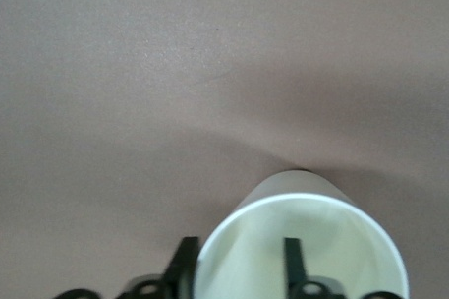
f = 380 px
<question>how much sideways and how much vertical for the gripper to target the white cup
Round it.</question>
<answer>0 cm left, 1 cm down</answer>
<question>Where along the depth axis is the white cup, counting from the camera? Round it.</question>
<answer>About 17 cm</answer>
